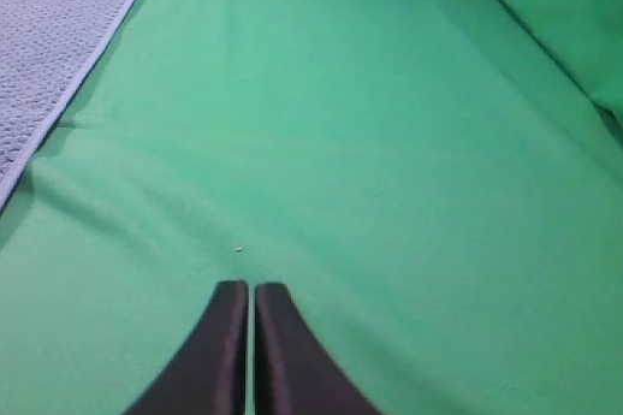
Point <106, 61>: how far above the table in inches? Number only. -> 0.0
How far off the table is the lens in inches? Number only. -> 9.0
